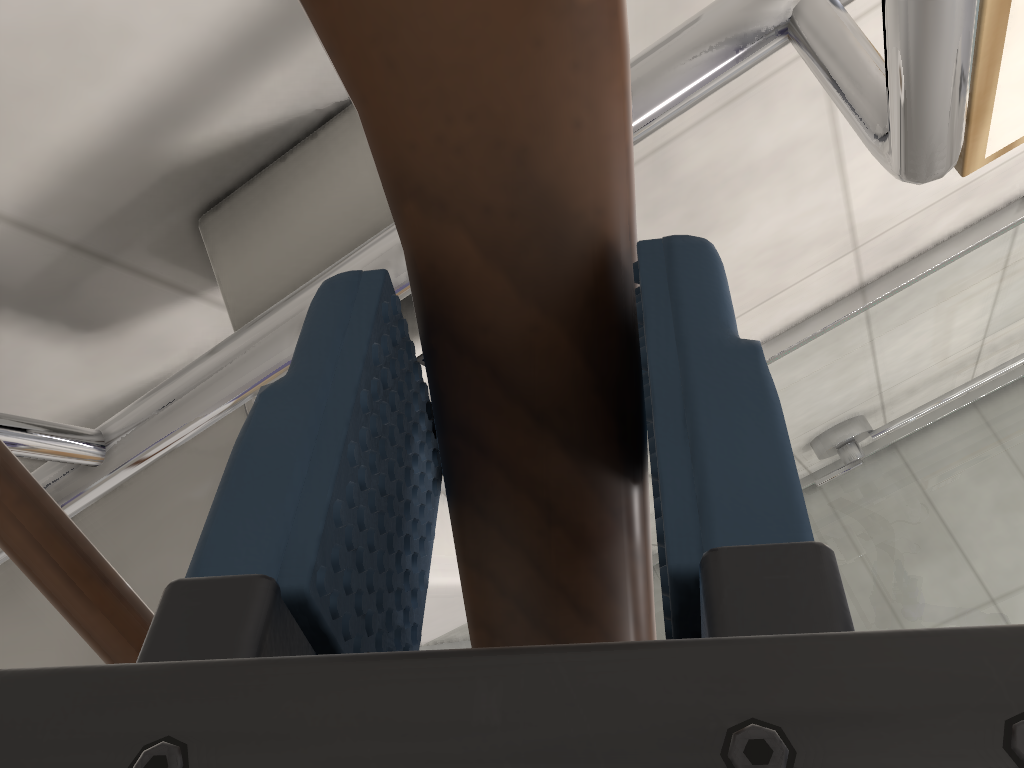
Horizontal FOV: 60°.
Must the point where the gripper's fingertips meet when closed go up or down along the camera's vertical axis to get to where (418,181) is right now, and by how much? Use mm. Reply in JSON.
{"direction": "up", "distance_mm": 23}

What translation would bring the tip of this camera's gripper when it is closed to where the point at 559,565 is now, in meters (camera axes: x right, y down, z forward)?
(0.005, 0.032, 0.005)

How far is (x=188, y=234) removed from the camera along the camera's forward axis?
488 mm

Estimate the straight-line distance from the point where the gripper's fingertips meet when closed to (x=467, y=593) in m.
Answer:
0.041

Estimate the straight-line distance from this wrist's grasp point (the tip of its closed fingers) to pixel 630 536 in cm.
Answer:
3.2

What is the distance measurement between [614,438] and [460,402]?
23 mm

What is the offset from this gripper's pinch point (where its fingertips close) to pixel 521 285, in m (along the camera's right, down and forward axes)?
(-0.001, -0.009, -0.009)

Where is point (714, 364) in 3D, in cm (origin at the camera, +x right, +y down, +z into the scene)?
(2.2, -0.2, 9.5)

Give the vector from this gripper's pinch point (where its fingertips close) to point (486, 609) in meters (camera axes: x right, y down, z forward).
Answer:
(-0.007, 0.040, 0.010)

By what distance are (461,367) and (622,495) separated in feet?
0.101

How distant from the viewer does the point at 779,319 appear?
1.030 meters

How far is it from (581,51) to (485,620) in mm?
87

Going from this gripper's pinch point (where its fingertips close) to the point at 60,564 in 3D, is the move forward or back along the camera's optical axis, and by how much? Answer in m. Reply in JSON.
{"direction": "forward", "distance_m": 0.018}

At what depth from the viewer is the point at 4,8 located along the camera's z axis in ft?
1.099

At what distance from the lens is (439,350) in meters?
0.128

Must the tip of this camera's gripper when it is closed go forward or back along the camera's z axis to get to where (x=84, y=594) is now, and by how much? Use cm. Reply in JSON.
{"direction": "forward", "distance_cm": 2.0}

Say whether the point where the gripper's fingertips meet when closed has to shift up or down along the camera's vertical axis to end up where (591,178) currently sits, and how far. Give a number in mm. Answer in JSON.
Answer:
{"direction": "up", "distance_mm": 23}

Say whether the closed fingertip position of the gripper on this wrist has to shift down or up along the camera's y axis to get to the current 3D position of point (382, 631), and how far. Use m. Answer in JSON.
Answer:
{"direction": "down", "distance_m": 0.033}

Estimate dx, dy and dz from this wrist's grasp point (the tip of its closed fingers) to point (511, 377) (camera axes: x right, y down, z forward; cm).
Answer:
(-0.3, 0.3, -0.5)

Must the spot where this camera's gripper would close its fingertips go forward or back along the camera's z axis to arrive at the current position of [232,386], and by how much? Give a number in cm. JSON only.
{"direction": "forward", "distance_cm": 27.3}
